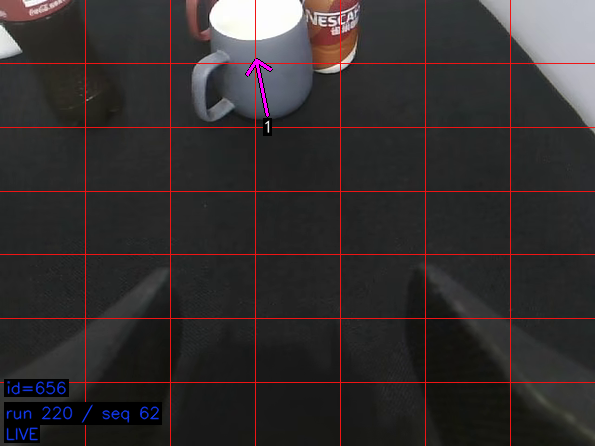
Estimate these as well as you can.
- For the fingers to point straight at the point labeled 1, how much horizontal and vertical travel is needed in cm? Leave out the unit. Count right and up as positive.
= -2.1, 3.7
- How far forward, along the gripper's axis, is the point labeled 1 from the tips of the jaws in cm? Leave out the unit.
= 20.5
